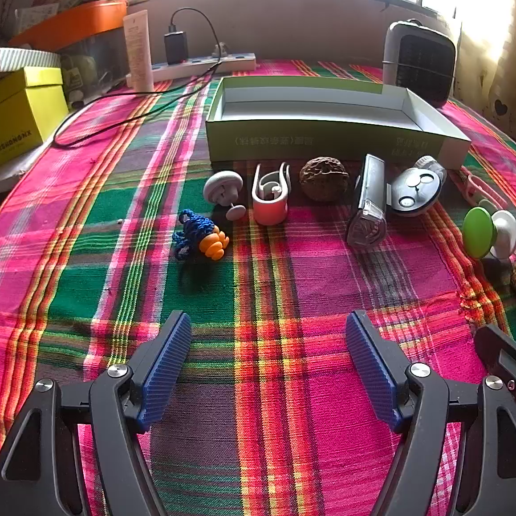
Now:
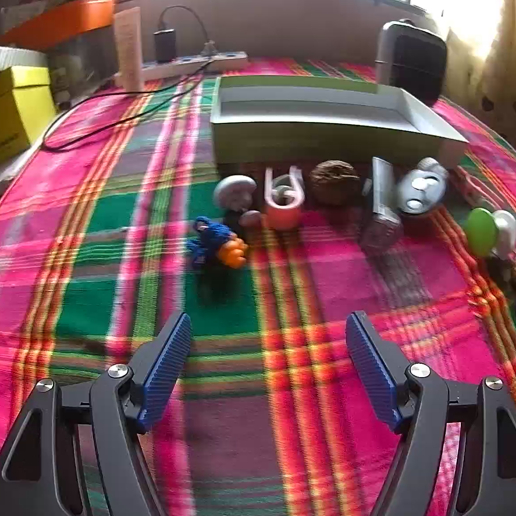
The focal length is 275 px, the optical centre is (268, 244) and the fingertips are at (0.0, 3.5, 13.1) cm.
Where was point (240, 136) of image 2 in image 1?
[234, 134]
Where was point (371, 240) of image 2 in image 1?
[357, 237]
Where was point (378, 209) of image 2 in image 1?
[364, 206]
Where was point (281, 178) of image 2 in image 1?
[270, 174]
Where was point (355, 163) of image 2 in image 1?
[352, 161]
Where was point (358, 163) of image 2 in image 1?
[354, 162]
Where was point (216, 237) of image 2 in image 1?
[198, 229]
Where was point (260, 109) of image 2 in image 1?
[260, 109]
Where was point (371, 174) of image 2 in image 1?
[363, 171]
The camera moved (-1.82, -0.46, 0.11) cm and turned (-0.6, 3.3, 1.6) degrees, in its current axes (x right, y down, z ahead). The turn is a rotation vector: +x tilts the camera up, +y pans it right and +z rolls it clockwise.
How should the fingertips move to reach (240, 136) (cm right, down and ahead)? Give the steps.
In image 1: (234, 134)
Lens distortion: small
Without the rotation = (234, 134) rotated by (0.6, -3.3, -1.6) degrees = (214, 131)
Parallax in x = 214 − 240 = -26 px
Pixels from centre = 214 − 268 = -54 px
Depth = (focal length × move right − pixels from centre × move ahead) / parallax = (275 × (-1.82) − (-54) × 0.11) / (-26) = (-500.5 − (-5.94)) / (-26) = -494.56 / (-26) = 19.0 cm
Right of the camera ≈ -2.1 cm
Down from the camera ≈ -8.0 cm
From the fingertips = (right, down, depth) − fingertips = (-2.1, -8.0, 19.0) − (0.0, 3.5, 13.1) = (-2.1, -11.5, 5.9) cm
Between the fingers? no
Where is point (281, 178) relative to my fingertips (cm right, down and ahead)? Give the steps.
In image 1: (270, 174)
Lens distortion: small
Without the rotation = (270, 174) rotated by (0.6, -3.3, -1.6) degrees = (252, 171)
Parallax in x = 252 − 281 = -29 px
Pixels from centre = 252 − 268 = -16 px
Depth = (focal length × move right − pixels from centre × move ahead) / parallax = (275 × (-1.82) − (-16) × 0.11) / (-29) = (-500.5 − (-1.76)) / (-29) = -498.74 / (-29) = 17.2 cm
Right of the camera = (x − centre x) × depth / focal length = (281 − 268) × 17.2 / 275 = 0.8 cm
Down from the camera = (y − centre y) × depth / focal length = (178 − 244) × 17.2 / 275 = -4.1 cm
From the fingertips = (right, down, depth) − fingertips = (0.8, -4.1, 17.2) − (0.0, 3.5, 13.1) = (0.8, -7.6, 4.1) cm
Between the fingers? no
